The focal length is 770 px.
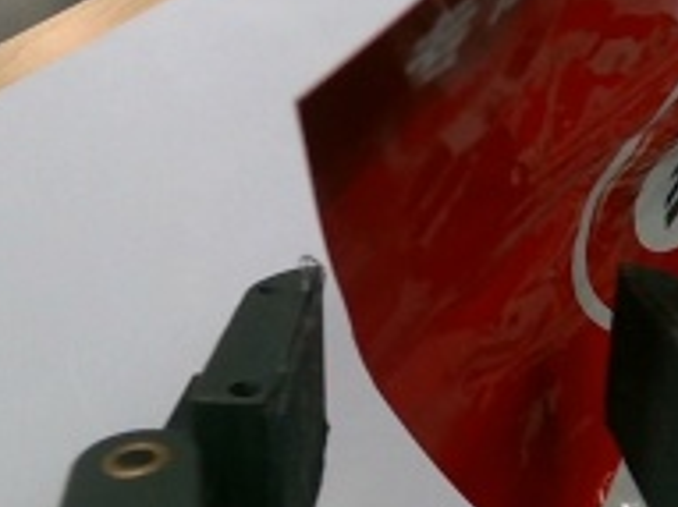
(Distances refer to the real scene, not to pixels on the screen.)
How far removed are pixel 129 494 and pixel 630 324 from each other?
2.42 inches

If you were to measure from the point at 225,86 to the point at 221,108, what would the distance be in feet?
0.055

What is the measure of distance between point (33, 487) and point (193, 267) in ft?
0.287

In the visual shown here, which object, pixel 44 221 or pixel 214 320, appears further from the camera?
pixel 44 221

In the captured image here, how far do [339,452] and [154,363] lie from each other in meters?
0.069

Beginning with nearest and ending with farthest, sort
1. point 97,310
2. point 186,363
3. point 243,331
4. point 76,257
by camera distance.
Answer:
point 243,331 → point 186,363 → point 97,310 → point 76,257

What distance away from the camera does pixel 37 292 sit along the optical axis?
27.2 centimetres

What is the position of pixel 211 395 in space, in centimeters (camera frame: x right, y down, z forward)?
(-1.2, 1.3, 7.3)

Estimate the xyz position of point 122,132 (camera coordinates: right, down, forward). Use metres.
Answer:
(-0.091, -0.051, 0.336)

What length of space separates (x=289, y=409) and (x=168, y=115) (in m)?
0.282

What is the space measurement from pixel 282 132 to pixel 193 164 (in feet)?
0.124

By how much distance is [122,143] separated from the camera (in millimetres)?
330

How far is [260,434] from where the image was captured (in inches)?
2.82

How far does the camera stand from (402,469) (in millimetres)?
201

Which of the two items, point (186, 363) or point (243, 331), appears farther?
point (186, 363)

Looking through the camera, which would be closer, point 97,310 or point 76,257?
point 97,310

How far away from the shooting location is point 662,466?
8.6 centimetres

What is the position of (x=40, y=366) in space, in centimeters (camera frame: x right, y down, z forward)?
(-9.3, 3.6, 24.8)

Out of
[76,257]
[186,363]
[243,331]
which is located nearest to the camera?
[243,331]

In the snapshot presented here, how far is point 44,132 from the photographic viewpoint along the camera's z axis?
0.345m

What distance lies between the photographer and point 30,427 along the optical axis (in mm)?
231

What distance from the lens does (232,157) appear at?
31.1 centimetres

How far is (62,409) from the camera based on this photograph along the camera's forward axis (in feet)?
0.768
